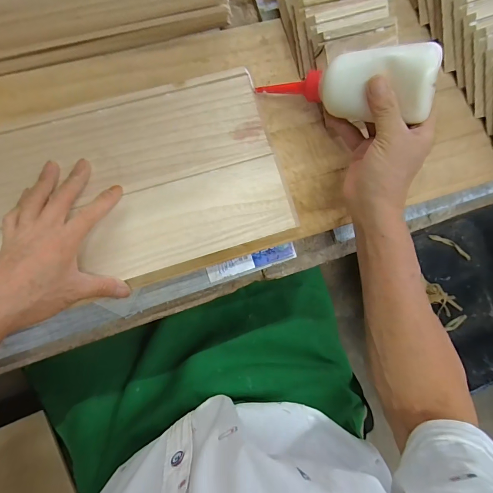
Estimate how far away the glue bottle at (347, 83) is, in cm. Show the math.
Endpoints: (254, 89), (440, 69)
Actual size ~ 18.2 cm
Apparent size = sqrt((440 - 254)**2 + (89 - 69)**2) = 187 px
Focal length ~ 320 px
Depth = focal length * actual size / apparent size = 320 * 18.2 / 187 = 31.1 cm
